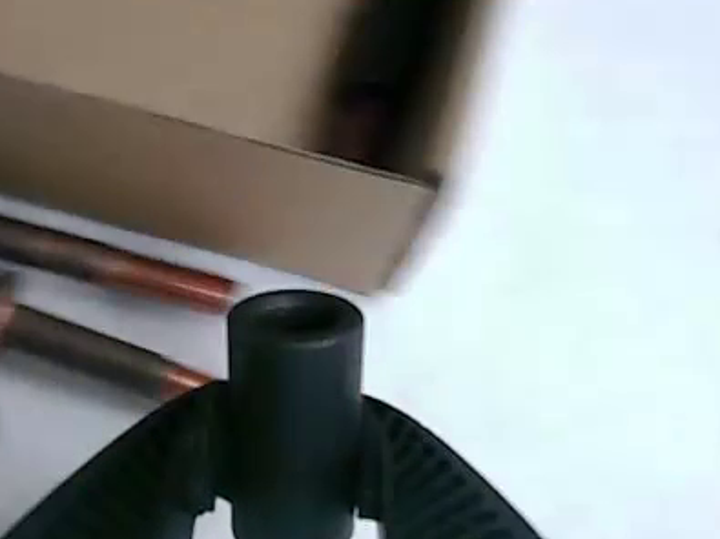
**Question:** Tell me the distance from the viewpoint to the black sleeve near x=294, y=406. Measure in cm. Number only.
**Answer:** 11.2

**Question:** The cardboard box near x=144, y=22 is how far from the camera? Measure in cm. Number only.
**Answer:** 20.5

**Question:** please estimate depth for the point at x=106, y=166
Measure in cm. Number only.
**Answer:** 16.7

